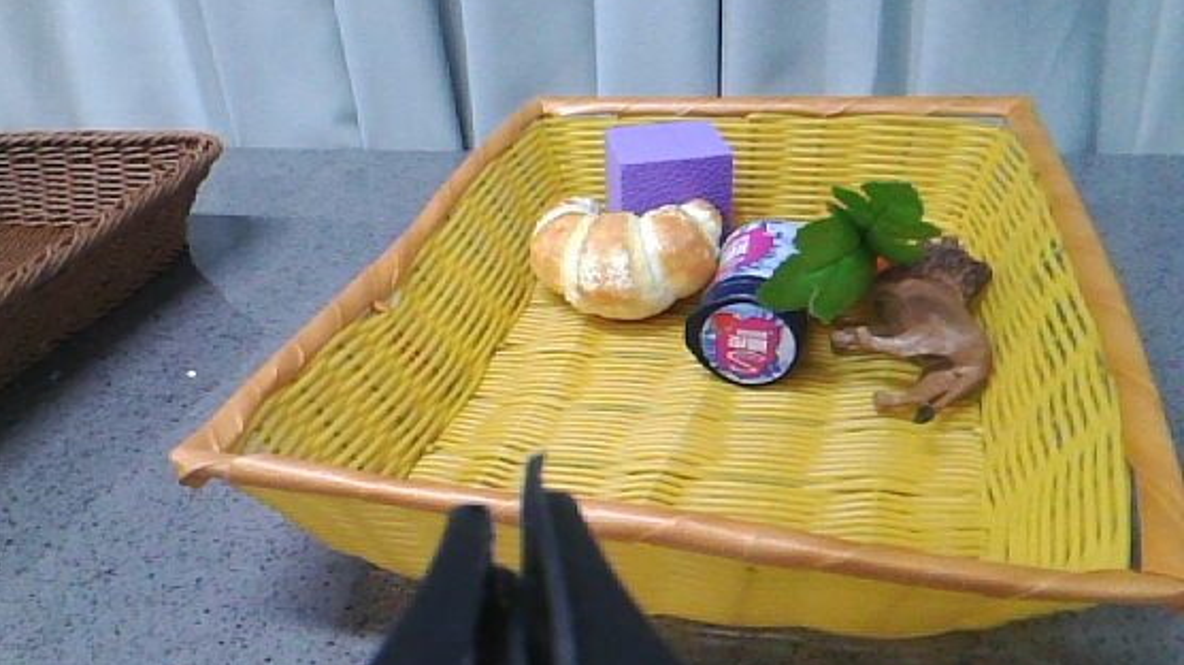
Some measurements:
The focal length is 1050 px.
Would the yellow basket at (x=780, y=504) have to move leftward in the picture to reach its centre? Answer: yes
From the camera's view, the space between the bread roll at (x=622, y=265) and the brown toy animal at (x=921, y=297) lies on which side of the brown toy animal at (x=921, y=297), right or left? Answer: left
